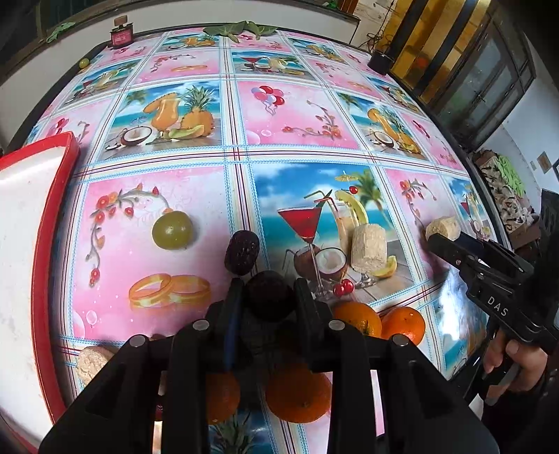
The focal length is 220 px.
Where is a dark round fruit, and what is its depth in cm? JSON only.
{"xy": [269, 295], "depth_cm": 10.9}
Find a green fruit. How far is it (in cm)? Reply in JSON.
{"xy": [172, 230], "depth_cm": 11.8}
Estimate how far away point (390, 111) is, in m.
0.290
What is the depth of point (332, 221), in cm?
16.4
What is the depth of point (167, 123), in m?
0.178
